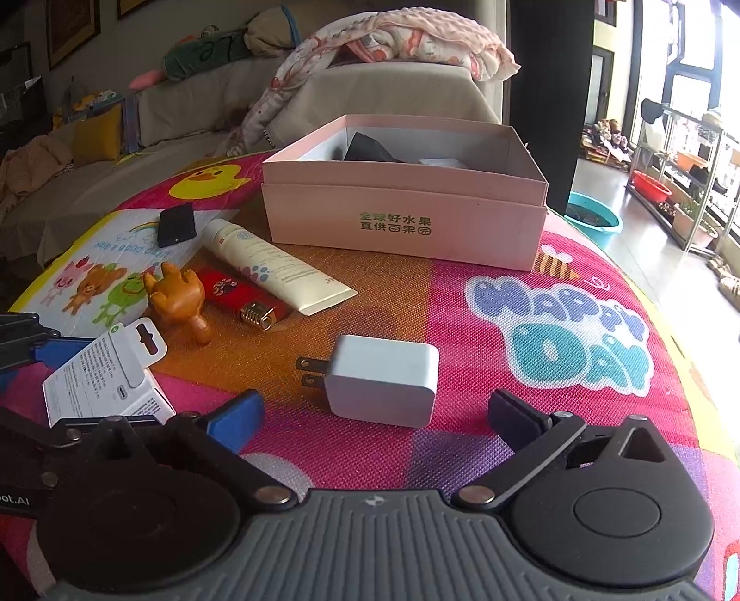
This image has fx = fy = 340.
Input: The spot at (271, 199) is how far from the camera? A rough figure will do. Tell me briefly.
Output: Depth: 23cm.
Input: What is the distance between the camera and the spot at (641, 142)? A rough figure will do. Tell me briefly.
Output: It's roughly 171cm from the lens.
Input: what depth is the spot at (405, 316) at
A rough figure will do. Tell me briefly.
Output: The camera is 20cm from the spot at (405, 316).
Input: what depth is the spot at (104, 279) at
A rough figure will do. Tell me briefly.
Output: Roughly 24cm.
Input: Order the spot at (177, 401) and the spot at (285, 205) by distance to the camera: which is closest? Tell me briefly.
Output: The closer one is the spot at (177, 401).
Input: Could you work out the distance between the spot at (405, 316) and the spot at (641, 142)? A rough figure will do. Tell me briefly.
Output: It comes to 274cm.
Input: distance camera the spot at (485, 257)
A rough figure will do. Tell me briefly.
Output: Maybe 22cm.
